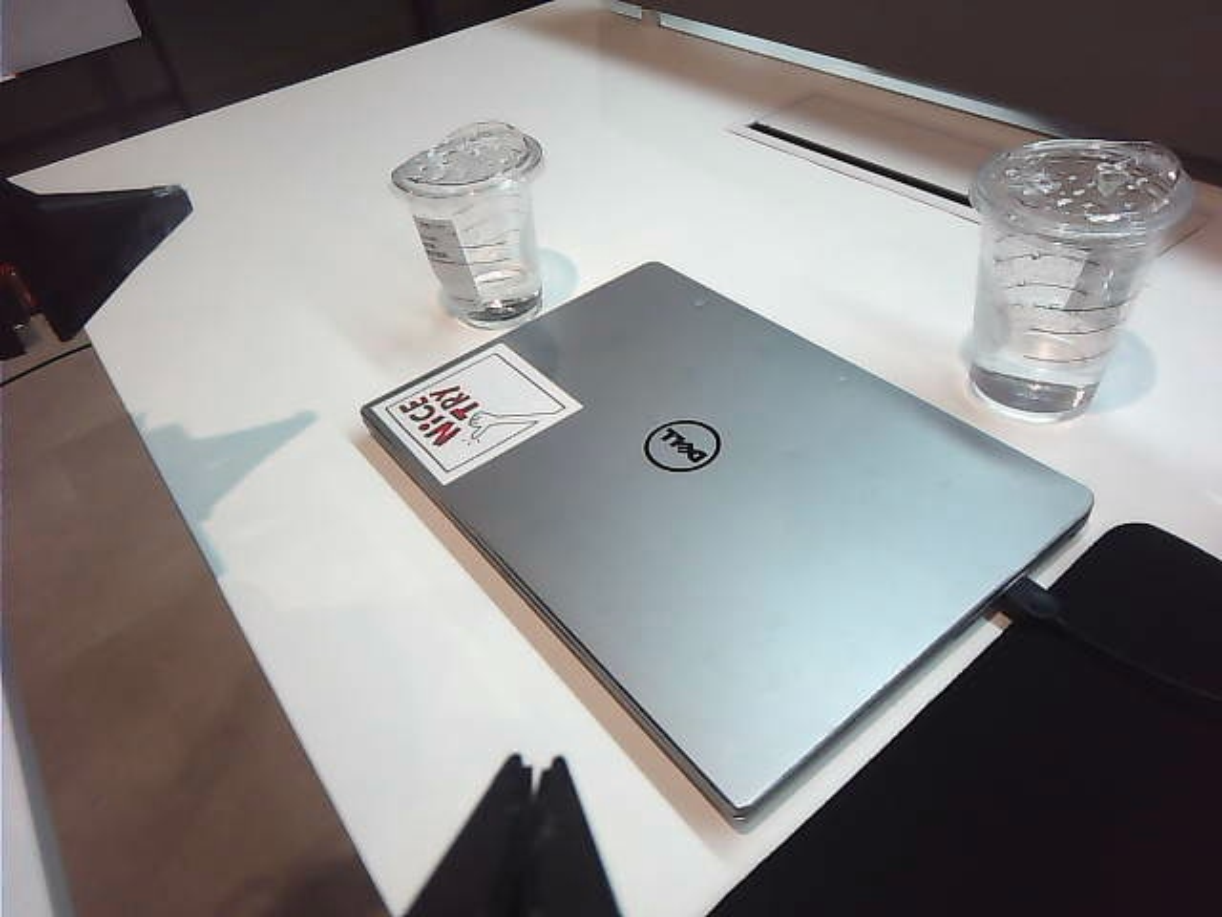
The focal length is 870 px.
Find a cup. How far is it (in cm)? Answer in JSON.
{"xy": [1079, 214], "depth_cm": 39.5}
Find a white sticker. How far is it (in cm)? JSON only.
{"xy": [472, 411], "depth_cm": 50.1}
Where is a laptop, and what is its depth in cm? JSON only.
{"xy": [749, 526], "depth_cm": 41.5}
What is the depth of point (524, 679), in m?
0.38
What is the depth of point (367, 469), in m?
0.50
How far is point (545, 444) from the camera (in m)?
0.47
